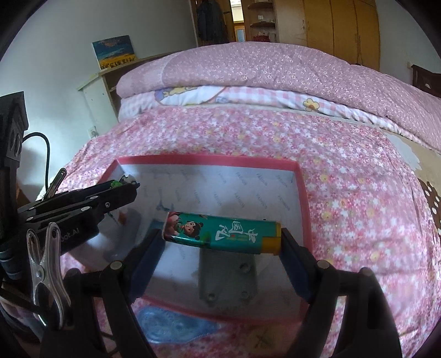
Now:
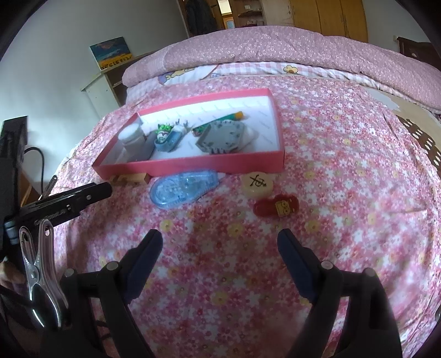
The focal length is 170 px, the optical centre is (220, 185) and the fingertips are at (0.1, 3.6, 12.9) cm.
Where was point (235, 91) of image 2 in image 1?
[250, 159]
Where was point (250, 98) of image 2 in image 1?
[269, 172]
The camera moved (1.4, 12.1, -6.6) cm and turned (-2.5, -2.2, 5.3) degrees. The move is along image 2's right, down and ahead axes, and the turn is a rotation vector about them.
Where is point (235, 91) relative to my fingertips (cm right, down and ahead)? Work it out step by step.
Same point in image 1: (250, 159)
Lens distortion: too large to triangulate
Estimated depth ≈ 26.9 cm
Right of the camera ≈ 2.6 cm
Down from the camera ≈ -16.6 cm
Offset = (right, down, depth) − fingertips = (2.6, -16.6, 26.9) − (0.1, 3.6, 12.9) = (2.5, -20.2, 14.0) cm
If I closed now, would that point be between the fingertips? no
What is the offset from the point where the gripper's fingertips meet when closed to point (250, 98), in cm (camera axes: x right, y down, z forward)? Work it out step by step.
Same point in image 1: (269, 172)
Lens distortion: too large to triangulate
Estimated depth ≈ 27.0 cm
Right of the camera ≈ 5.2 cm
Down from the camera ≈ -15.3 cm
Offset = (right, down, depth) − fingertips = (5.2, -15.3, 27.0) − (0.1, 3.6, 12.9) = (5.1, -18.9, 14.1) cm
If I closed now, would that point be between the fingertips? no
